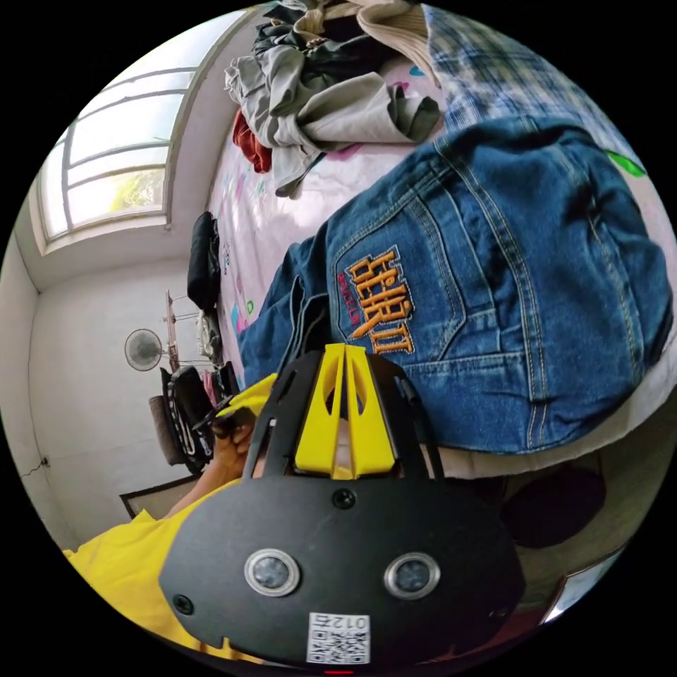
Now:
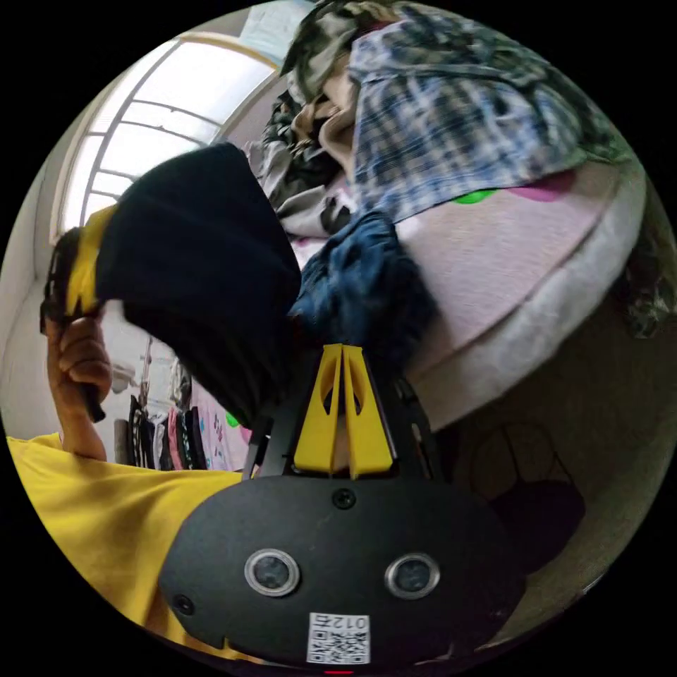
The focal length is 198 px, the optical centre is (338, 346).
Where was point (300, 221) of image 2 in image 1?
[345, 120]
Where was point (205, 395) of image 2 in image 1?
[237, 350]
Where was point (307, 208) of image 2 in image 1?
[353, 102]
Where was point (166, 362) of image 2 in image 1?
[191, 316]
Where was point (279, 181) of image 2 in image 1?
[293, 80]
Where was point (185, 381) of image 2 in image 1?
[214, 335]
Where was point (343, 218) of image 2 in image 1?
[424, 115]
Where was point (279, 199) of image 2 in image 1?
[299, 99]
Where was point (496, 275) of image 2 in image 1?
out of view
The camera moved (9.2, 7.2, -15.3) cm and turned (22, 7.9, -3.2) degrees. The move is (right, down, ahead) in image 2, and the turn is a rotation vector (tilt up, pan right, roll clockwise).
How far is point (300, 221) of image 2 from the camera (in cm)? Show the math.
Same point in image 1: (345, 120)
Lens distortion: too large to triangulate
Depth by eye ≈ 45.0 cm
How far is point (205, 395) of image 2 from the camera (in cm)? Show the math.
Same point in image 1: (237, 350)
Lens distortion: too large to triangulate
Depth by eye ≈ 98.9 cm
